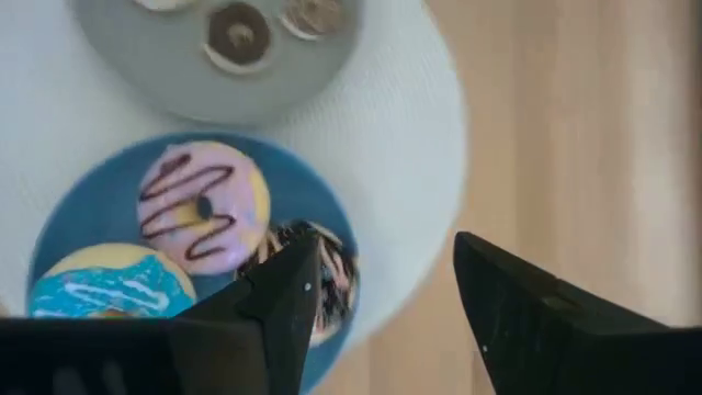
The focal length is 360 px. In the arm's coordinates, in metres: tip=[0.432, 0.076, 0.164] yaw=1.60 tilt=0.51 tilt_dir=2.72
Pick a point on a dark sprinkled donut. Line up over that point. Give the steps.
Dark sprinkled donut: pixel (338, 279)
Going straight down, the gripper lands at: (310, 241)
Error right in the picture ≈ 0.012 m
Error up in the picture ≈ -0.022 m
Picture right, in the arm's axes = (cos(yaw), sin(yaw)) = (cos(1.60), sin(1.60)) = (-0.029, 1.000)
Picture up, in the arm's axes = (-sin(yaw), cos(yaw)) = (-1.000, -0.029)
Move = error right * picture right + error up * picture up = 0.012 * (-0.029, 1.000) + (-0.022) * (-1.000, -0.029) = (0.022, 0.013) m
Goal = tip + move = (0.432, 0.076) + (0.022, 0.013) = (0.454, 0.089) m
Distance to move = sqrt(0.022^2 + 0.013^2) = 0.026 m
Lined up before the move (within 0.02 m)? 0.026 >= 0.02, so no
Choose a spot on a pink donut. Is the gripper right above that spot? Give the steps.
Pink donut: pixel (202, 215)
Going straight down, the gripper lands at: (310, 241)
Error right in the picture ≈ -0.072 m
Error up in the picture ≈ 0.017 m
Picture right, in the arm's axes = (cos(yaw), sin(yaw)) = (cos(1.60), sin(1.60)) = (-0.029, 1.000)
Picture up, in the arm's axes = (-sin(yaw), cos(yaw)) = (-1.000, -0.029)
Move = error right * picture right + error up * picture up = -0.072 * (-0.029, 1.000) + 0.017 * (-1.000, -0.029) = (-0.015, -0.072) m
Goal = tip + move = (0.432, 0.076) + (-0.015, -0.072) = (0.417, 0.004) m
Distance to move = sqrt((-0.015)^2 + (-0.072)^2) = 0.074 m
Lined up (within 0.02 m)? 0.074 >= 0.02, so no
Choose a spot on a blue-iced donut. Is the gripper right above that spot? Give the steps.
Blue-iced donut: pixel (110, 288)
Going straight down, the gripper lands at: (310, 241)
Error right in the picture ≈ -0.112 m
Error up in the picture ≈ -0.021 m
Picture right, in the arm's axes = (cos(yaw), sin(yaw)) = (cos(1.60), sin(1.60)) = (-0.029, 1.000)
Picture up, in the arm's axes = (-sin(yaw), cos(yaw)) = (-1.000, -0.029)
Move = error right * picture right + error up * picture up = -0.112 * (-0.029, 1.000) + (-0.021) * (-1.000, -0.029) = (0.024, -0.111) m
Goal = tip + move = (0.432, 0.076) + (0.024, -0.111) = (0.456, -0.035) m
Distance to move = sqrt(0.024^2 + (-0.111)^2) = 0.114 m
Lined up (within 0.02 m)? 0.114 >= 0.02, so no
